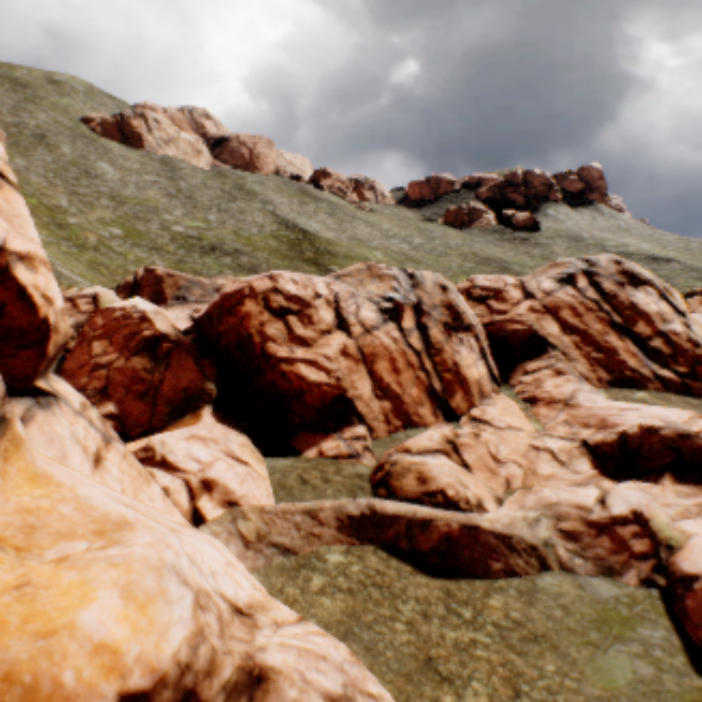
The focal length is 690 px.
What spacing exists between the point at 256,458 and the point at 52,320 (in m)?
11.6

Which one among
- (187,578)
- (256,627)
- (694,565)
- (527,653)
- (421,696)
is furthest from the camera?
(694,565)

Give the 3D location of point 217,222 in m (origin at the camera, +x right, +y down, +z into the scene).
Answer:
(-12.83, -12.49, 64.72)

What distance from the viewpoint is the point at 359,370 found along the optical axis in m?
30.0

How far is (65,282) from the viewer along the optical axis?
38536 mm

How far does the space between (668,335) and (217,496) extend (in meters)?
29.5

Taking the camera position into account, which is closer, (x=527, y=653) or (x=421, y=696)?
(x=421, y=696)

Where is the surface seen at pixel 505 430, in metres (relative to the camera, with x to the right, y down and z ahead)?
(6.83, 3.43, 31.17)

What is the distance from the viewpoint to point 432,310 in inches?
1411

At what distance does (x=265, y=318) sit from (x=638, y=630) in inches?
709

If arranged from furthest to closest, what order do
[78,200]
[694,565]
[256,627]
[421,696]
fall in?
[78,200], [694,565], [421,696], [256,627]

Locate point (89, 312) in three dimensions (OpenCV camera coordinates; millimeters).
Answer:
(-13034, -1997, 33655)

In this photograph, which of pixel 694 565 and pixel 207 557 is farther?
pixel 694 565

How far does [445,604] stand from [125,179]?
204 feet

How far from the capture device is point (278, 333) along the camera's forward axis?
30052 millimetres

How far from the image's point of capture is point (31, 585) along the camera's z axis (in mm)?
9342

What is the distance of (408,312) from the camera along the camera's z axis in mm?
32737

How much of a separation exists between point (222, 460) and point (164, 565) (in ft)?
47.0

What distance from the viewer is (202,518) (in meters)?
22.3

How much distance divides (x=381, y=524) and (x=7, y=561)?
1452 cm

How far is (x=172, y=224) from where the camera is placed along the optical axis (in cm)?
6056

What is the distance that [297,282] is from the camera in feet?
103

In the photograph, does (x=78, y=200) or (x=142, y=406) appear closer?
(x=142, y=406)
